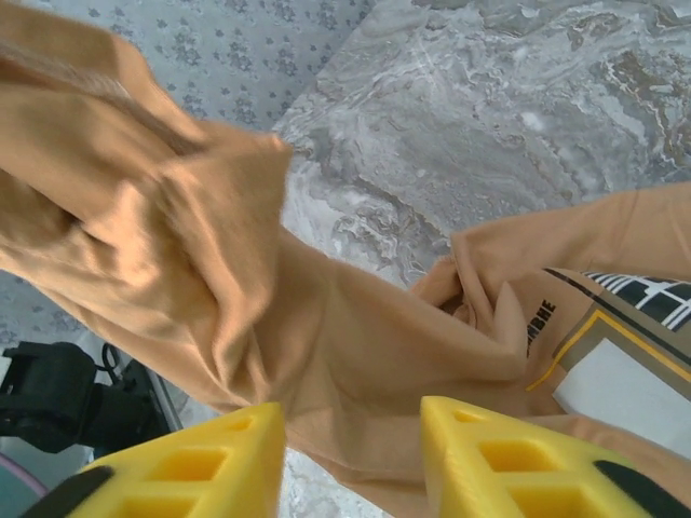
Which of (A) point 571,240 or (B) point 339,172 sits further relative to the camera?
(B) point 339,172

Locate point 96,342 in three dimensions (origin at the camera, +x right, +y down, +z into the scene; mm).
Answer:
(-389, 129, 649)

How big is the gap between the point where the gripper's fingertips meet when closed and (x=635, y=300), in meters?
0.187

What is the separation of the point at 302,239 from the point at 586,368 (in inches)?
13.39

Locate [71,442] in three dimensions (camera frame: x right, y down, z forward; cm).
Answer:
(-26.6, 17.7, 40.3)

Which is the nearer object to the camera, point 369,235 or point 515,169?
point 515,169

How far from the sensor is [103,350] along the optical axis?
1.981 feet

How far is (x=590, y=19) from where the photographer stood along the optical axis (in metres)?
0.416

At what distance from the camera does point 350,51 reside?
0.691 metres

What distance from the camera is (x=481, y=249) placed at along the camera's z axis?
0.312m

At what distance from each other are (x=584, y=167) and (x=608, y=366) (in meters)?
0.186

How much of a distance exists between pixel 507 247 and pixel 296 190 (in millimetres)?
325

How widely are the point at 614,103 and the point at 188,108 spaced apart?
597 millimetres

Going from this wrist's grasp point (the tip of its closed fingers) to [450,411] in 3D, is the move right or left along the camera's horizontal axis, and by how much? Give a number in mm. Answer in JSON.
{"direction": "right", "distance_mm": 19}

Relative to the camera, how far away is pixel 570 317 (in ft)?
0.772

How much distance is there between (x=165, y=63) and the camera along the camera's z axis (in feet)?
2.097

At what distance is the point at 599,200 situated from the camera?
295mm

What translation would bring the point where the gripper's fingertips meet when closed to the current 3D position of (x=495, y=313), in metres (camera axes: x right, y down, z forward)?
(0.094, -0.001, 0.177)

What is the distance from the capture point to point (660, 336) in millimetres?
198

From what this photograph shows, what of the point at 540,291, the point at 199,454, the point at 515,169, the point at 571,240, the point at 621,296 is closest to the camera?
the point at 199,454

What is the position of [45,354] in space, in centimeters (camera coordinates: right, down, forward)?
(-28.9, 9.1, 40.0)

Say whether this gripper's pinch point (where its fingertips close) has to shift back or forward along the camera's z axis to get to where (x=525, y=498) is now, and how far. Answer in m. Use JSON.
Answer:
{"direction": "back", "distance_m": 0.035}

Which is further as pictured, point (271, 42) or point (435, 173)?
point (271, 42)

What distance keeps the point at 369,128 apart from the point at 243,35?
32.3 cm

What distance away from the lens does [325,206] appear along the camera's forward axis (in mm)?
503

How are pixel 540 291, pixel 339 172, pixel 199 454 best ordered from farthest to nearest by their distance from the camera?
pixel 339 172 > pixel 540 291 > pixel 199 454

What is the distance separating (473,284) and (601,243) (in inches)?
3.42
